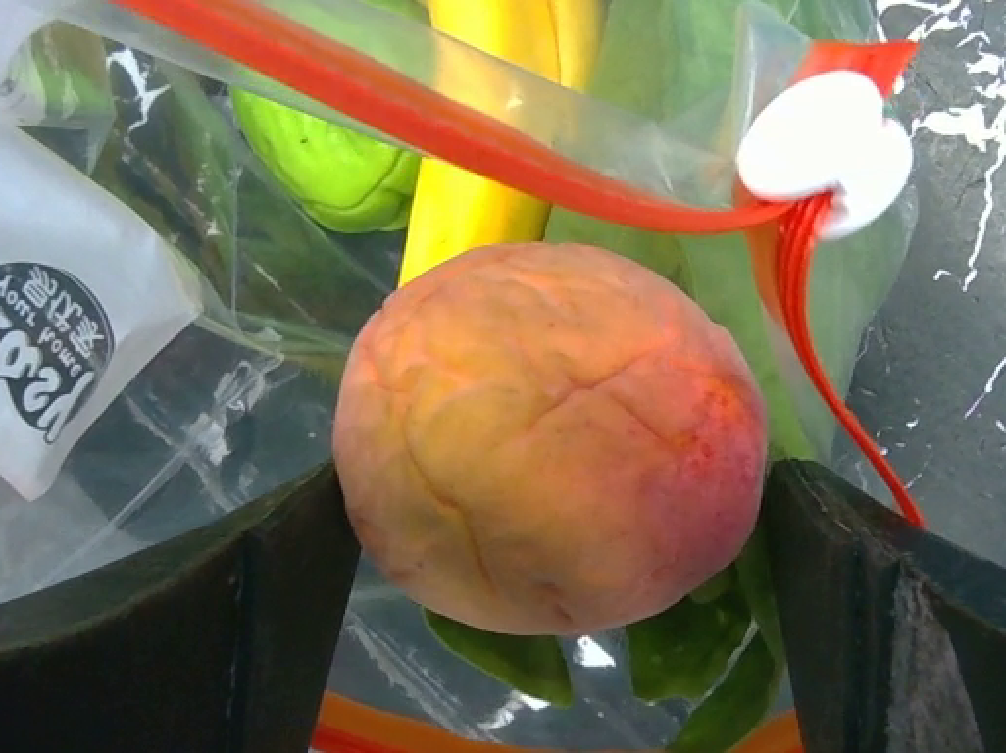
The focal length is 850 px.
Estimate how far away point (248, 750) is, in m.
0.10
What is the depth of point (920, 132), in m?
0.25
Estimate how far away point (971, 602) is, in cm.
8.0
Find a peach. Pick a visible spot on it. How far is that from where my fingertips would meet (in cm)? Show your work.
Where the fingertips would meet: at (563, 475), depth: about 14.9 cm
Peach: at (550, 426), depth: about 11.3 cm
Forward = object depth - fingertip depth = 11.3 - 14.9 = -3.6 cm
Right of the fingertips: about 0.0 cm
Down from the fingertips: about -1.1 cm
Distance = sqrt(forward^2 + right^2 + down^2) = sqrt((-3.6)^2 + 0.0^2 + (-1.1)^2) = 3.8 cm
